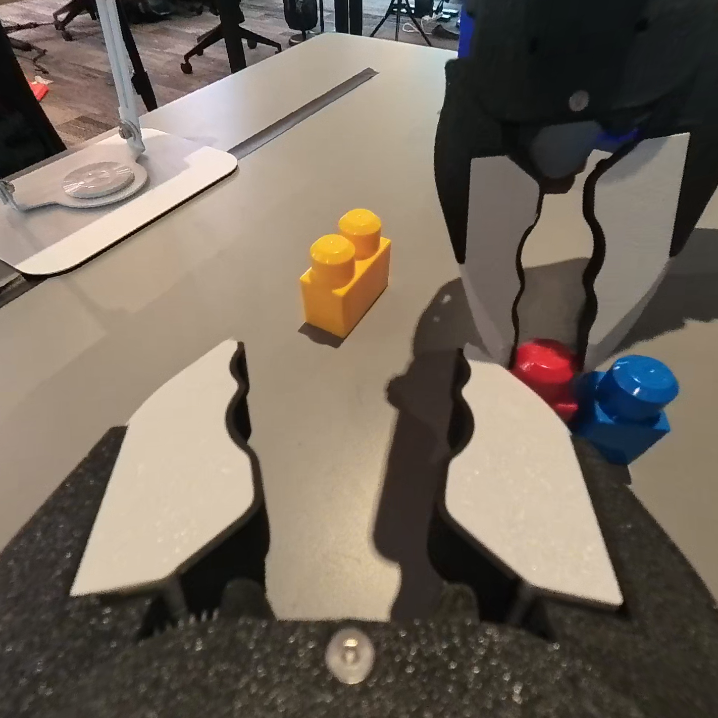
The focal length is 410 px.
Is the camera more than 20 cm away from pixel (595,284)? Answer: No.
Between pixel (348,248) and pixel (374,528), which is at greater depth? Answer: Seen from the camera, of pixel (348,248) and pixel (374,528) the further one is pixel (348,248).
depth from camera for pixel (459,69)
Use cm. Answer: From the lens, pixel (459,69) is about 15.1 cm away.
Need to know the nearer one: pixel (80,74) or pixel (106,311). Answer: For pixel (80,74) versus pixel (106,311), closer to the camera is pixel (106,311).
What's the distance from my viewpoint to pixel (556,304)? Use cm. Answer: The estimated depth of pixel (556,304) from the camera is 29.1 cm.
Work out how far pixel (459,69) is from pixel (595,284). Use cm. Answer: Pixel (459,69) and pixel (595,284) sit about 9.4 cm from each other.
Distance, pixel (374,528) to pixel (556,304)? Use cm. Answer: The vector from pixel (374,528) to pixel (556,304) has a length of 20.4 cm.
